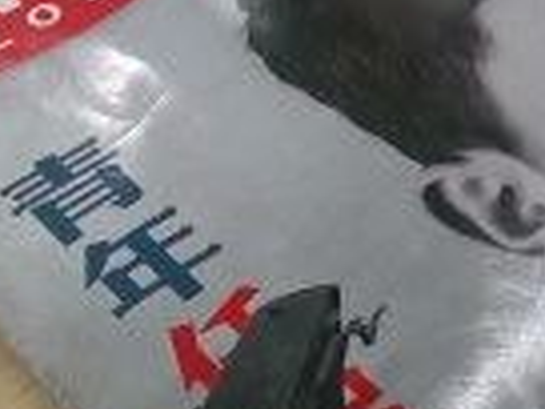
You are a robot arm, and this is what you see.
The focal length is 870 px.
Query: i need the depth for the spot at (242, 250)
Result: 12.8 cm or so.
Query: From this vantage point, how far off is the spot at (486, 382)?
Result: Estimated at 10.9 cm.
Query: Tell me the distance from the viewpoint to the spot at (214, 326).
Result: About 12.0 cm from the camera.
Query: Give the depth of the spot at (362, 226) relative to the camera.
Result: That's 12.8 cm.
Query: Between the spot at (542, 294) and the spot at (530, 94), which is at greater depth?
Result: the spot at (530, 94)
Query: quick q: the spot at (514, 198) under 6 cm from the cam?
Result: no
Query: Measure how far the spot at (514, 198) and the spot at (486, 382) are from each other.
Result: 3.1 cm
